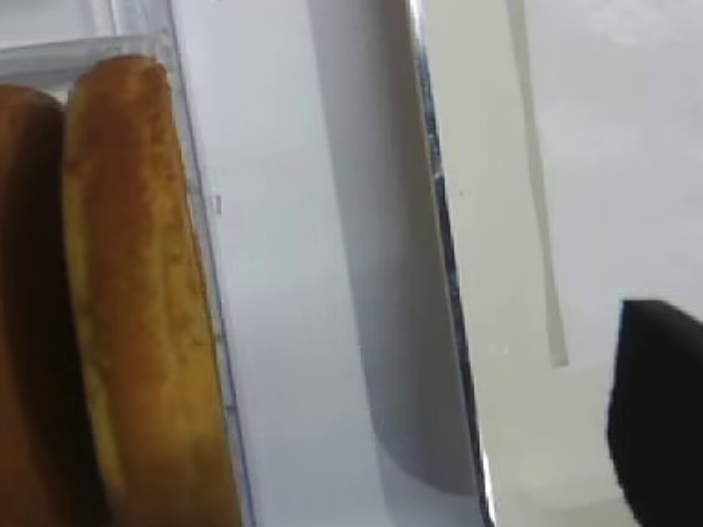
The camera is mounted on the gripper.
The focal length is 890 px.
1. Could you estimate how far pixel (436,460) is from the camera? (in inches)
9.9 inches.
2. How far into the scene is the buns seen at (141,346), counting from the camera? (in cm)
12.0 centimeters.
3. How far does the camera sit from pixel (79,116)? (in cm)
12.9 centimeters.
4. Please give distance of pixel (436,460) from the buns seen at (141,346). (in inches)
5.8 inches.
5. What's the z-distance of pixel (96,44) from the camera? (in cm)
21.4 centimeters.
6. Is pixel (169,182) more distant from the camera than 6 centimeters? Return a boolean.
True
